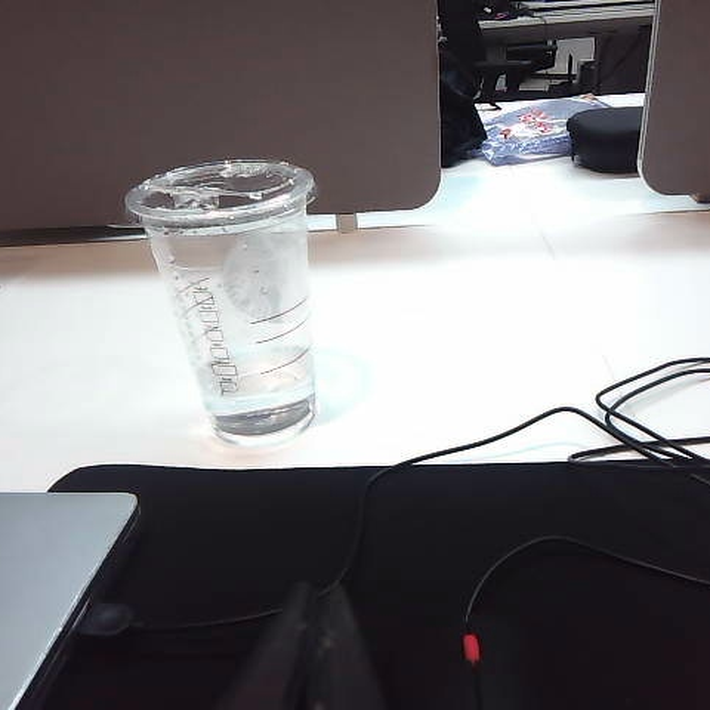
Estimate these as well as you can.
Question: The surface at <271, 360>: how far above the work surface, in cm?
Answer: 5.7 centimetres

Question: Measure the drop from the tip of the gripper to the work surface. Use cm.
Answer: 15.8 centimetres

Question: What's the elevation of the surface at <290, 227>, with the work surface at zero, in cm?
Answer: 13.0 centimetres

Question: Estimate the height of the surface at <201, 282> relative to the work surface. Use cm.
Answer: 11.0 centimetres

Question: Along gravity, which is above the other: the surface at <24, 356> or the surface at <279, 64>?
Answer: The surface at <279, 64>

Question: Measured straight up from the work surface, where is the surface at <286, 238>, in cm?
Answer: 12.5 centimetres

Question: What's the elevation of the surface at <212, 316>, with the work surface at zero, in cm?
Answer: 9.0 centimetres

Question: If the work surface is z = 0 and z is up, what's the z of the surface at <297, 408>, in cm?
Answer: 1.9 centimetres

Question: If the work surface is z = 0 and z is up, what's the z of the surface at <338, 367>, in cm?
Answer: 0.0 centimetres

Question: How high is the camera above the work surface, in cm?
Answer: 23.6 centimetres

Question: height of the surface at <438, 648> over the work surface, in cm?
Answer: 1.9 centimetres

